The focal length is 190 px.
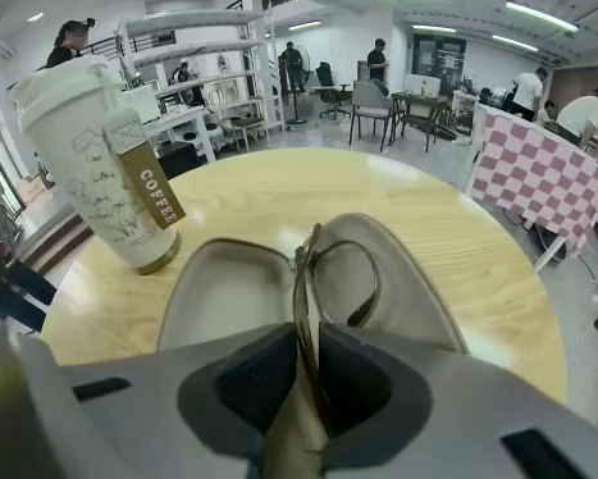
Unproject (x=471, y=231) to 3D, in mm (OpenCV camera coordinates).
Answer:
(202, -8, 179)

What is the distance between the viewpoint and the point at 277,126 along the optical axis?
10.191 ft

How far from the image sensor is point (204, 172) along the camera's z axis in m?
0.341

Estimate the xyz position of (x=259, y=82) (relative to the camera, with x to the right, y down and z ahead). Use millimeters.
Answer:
(-703, -2659, 2691)

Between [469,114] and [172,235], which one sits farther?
[469,114]

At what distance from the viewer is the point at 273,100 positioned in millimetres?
2873

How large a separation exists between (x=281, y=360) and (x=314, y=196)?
0.667ft

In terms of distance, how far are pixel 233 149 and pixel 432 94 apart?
2731 millimetres

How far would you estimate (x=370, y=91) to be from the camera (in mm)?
1651

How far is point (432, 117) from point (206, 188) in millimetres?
2700

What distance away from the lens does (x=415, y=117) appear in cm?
212.3

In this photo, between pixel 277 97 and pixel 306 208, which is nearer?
pixel 306 208

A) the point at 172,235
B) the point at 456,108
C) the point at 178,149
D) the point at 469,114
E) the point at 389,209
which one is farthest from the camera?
the point at 456,108

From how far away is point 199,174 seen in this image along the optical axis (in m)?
0.335

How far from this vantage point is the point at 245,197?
263 millimetres

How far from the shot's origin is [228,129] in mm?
2318

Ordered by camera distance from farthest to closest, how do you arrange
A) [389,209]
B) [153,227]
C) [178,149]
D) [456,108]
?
[456,108]
[178,149]
[389,209]
[153,227]

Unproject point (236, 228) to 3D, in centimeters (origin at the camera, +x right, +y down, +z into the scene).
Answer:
(-7.2, -1.2, 21.7)

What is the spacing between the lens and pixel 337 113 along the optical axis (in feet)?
11.864

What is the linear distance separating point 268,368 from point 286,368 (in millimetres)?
12

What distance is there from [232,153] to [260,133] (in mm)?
677

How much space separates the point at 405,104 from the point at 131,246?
3.372m

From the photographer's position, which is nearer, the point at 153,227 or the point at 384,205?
the point at 153,227
